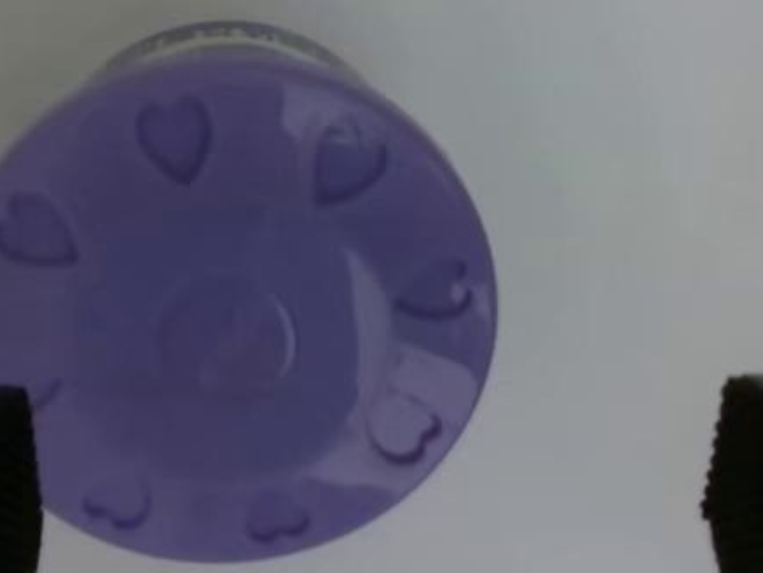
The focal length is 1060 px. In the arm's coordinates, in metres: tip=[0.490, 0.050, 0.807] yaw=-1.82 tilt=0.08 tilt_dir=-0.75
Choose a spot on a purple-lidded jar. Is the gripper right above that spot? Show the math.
Purple-lidded jar: pixel (222, 320)
Spot straight below the gripper: (359, 360)
Offset right in the picture ≈ -0.017 m
Offset up in the picture ≈ 0.007 m
Picture right, in the arm's axes = (cos(yaw), sin(yaw)) = (cos(-1.82), sin(-1.82)) = (-0.247, -0.969)
Picture up, in the arm's axes = (-sin(yaw), cos(yaw)) = (0.969, -0.247)
Move = offset right × picture right + offset up × picture up = -0.017 × (-0.247, -0.969) + 0.007 × (0.969, -0.247) = (0.011, 0.015) m
New position = tip + move = (0.490, 0.050) + (0.011, 0.015) = (0.501, 0.065) m
Distance to move = √(0.011² + 0.015²) = 0.019 m
Lined up (within 0.02 m)? 0.019 < 0.02, so yes
